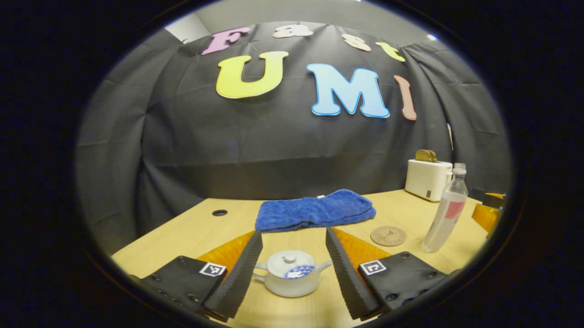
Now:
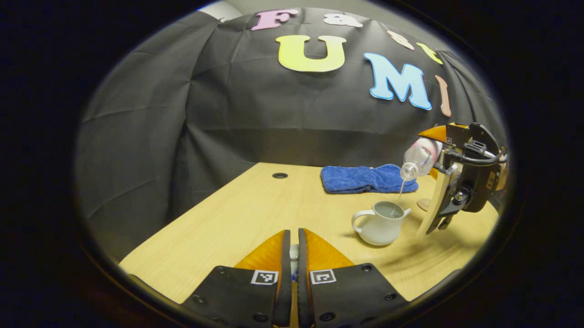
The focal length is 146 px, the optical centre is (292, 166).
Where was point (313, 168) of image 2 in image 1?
[258, 202]
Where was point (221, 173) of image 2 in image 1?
[175, 208]
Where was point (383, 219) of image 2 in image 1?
[276, 281]
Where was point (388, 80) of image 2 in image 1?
[333, 92]
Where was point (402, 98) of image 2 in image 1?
[352, 110]
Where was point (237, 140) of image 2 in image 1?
[184, 176]
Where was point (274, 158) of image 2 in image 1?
[221, 194]
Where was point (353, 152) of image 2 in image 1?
[299, 180]
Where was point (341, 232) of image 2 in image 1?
[255, 280]
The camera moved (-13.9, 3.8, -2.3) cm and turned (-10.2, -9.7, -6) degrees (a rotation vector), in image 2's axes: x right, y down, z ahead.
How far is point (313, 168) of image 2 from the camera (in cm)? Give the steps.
Match in image 1: (258, 202)
Lens distortion: too large to triangulate
Estimated depth ≈ 60.9 cm
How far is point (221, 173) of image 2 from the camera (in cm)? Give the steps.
Match in image 1: (175, 208)
Lens distortion: too large to triangulate
Estimated depth ≈ 67.3 cm
